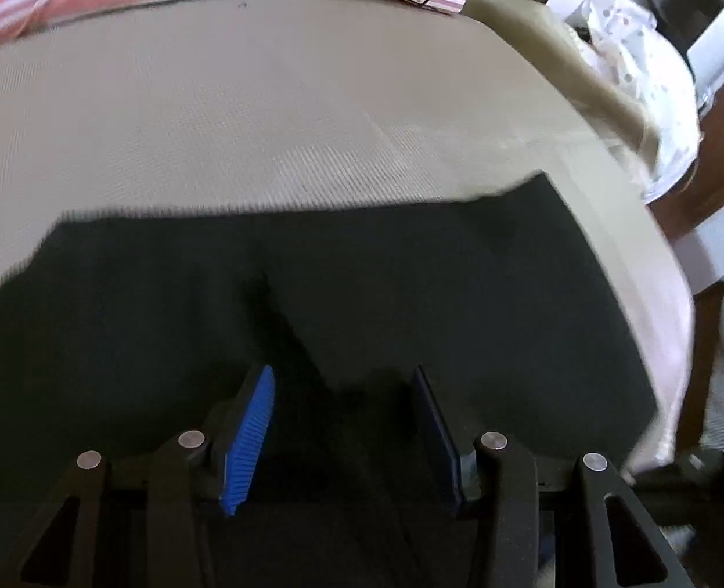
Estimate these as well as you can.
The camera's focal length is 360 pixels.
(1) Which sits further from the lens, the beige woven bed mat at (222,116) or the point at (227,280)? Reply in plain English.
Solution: In terms of distance to the camera, between the point at (227,280) and the beige woven bed mat at (222,116) the larger belongs to the beige woven bed mat at (222,116).
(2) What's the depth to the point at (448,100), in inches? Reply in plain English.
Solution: Looking through the camera, the point at (448,100) is about 11 in away.
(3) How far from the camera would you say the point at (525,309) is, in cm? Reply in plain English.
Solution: From the lens, the point at (525,309) is about 18 cm away.
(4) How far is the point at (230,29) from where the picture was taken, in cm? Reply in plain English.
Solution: From the lens, the point at (230,29) is about 23 cm away.
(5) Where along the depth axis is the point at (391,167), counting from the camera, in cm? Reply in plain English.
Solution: The point at (391,167) is at a depth of 21 cm.
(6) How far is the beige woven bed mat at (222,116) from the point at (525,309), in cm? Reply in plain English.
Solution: The vector from the beige woven bed mat at (222,116) to the point at (525,309) has a length of 21 cm.
